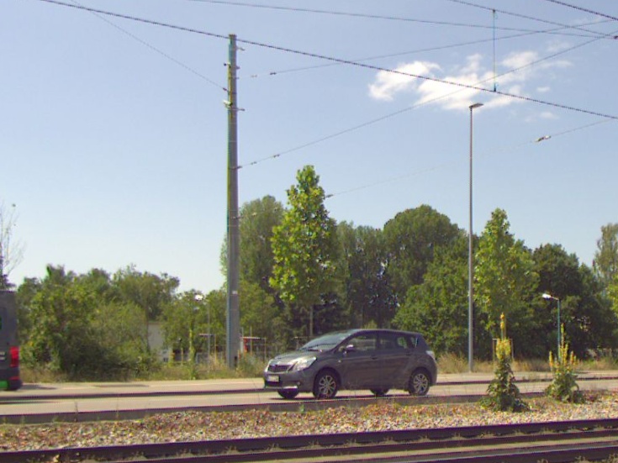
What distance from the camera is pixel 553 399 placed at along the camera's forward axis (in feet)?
58.0

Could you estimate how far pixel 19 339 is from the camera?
18.9m

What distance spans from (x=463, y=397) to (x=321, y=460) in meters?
8.32

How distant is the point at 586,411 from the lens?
16.2 meters

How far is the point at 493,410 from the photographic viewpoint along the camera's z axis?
1578cm

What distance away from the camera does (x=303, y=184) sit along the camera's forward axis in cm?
3468

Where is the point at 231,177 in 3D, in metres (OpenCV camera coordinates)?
(-2.86, -1.90, 31.56)

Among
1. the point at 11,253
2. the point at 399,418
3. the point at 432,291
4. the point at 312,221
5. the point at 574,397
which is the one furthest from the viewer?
the point at 432,291

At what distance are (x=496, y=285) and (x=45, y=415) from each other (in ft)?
107

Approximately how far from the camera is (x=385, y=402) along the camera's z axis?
15537 mm

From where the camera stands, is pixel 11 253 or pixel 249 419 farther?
pixel 11 253

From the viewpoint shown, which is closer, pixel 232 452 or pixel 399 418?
pixel 232 452

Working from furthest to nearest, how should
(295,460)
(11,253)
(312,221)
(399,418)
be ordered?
(312,221) > (11,253) > (399,418) > (295,460)

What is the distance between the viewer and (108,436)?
11.7 metres

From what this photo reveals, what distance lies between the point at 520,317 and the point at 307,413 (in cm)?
6217

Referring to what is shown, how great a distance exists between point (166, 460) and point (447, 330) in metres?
66.4

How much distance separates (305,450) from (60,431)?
13.0 feet

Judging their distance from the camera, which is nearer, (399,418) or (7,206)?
(399,418)

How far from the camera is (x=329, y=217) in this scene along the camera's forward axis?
33860 millimetres

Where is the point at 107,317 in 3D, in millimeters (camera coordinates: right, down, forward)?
(-6809, 2815, 28368)

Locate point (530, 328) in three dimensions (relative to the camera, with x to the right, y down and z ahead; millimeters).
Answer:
(20696, 8656, 75411)

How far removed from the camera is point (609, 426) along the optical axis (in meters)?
13.3

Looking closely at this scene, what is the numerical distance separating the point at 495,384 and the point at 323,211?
59.5 feet
